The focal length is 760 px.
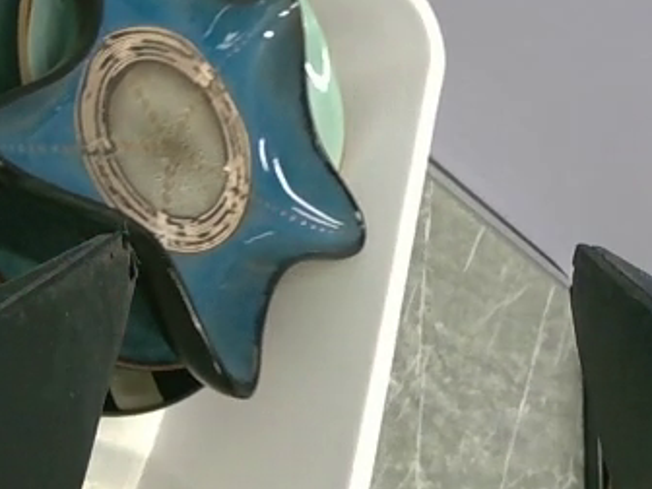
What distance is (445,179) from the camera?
74.0 cm

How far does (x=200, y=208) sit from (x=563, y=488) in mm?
623

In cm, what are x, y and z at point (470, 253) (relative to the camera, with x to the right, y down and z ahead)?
(14.4, 0.8, 75.2)

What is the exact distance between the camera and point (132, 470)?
0.436 metres

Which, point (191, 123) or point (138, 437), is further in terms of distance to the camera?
point (138, 437)

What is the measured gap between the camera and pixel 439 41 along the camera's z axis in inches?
17.80

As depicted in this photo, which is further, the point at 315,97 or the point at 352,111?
the point at 352,111

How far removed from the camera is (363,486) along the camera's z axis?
0.357 meters

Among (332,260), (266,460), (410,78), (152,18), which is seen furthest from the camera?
(410,78)

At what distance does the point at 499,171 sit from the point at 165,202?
0.462m

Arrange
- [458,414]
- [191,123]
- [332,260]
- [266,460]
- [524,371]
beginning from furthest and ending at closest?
[524,371], [458,414], [332,260], [266,460], [191,123]

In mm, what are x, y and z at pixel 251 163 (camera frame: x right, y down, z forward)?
(-37, -41, 379)

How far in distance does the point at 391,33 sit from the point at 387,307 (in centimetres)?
17.5

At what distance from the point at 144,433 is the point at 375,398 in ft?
0.484

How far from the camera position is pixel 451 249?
72.7cm

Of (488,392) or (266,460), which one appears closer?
(266,460)

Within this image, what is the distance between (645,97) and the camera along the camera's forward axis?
58.1 centimetres

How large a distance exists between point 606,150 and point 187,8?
0.442 meters

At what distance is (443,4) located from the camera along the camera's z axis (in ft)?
1.770

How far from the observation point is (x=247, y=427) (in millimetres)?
406

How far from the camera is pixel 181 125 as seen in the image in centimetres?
35.5

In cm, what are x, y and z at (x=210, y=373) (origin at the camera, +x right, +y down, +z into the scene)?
(-4.8, 5.3, 33.1)

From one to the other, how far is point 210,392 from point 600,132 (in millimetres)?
404
